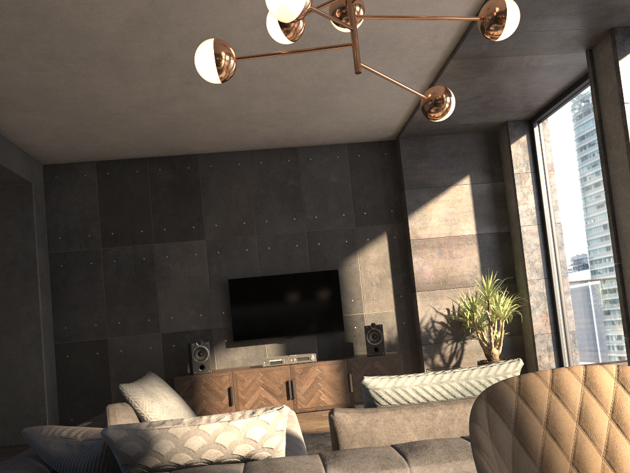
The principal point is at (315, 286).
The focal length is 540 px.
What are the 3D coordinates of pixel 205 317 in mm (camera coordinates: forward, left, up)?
(6198, 1246, -355)

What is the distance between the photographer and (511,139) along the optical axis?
608 cm

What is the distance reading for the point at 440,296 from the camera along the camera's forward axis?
6.23 m

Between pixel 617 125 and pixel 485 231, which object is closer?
pixel 617 125

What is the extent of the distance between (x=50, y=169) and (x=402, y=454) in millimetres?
6008

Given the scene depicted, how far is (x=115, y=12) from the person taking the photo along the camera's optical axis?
3.47 meters

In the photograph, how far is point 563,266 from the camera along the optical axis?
18.9 feet

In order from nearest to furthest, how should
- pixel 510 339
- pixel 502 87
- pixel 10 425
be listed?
pixel 502 87
pixel 10 425
pixel 510 339

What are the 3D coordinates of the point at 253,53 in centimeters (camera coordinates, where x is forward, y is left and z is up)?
(417, 47, 178)

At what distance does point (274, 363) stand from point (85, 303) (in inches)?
89.4

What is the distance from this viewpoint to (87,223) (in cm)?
617

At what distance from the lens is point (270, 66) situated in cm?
439

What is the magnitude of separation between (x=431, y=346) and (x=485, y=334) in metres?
0.62

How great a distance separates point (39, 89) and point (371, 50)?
8.84 feet

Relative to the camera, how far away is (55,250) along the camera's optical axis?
6.12m

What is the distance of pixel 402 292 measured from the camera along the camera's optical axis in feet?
21.0

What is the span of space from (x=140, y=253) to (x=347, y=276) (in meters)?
2.39

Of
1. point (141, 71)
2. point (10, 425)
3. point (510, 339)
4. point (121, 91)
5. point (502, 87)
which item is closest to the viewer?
point (141, 71)

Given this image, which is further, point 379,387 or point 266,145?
point 266,145

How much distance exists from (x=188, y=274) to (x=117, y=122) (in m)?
1.81

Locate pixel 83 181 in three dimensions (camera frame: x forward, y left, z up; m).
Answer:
(6.21, 2.64, 1.19)

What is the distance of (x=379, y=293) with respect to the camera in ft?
20.9

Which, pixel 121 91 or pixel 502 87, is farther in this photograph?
pixel 502 87
